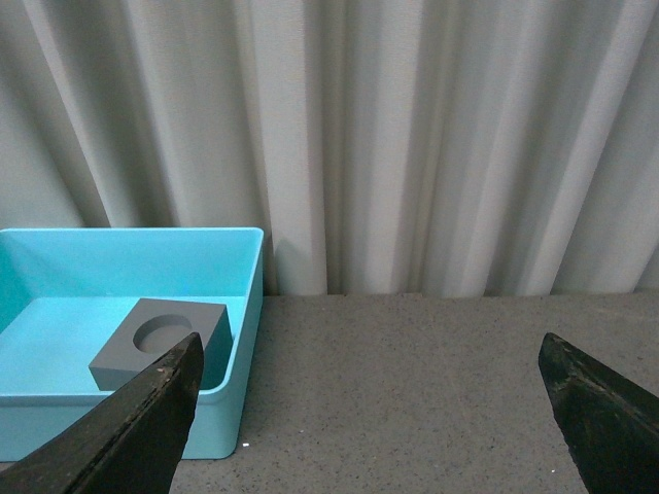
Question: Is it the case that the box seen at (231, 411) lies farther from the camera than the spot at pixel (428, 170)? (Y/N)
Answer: N

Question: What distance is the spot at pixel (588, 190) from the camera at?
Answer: 51.1 cm

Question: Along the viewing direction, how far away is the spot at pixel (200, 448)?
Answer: 33.9 cm

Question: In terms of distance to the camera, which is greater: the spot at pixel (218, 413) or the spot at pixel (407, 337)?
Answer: the spot at pixel (407, 337)

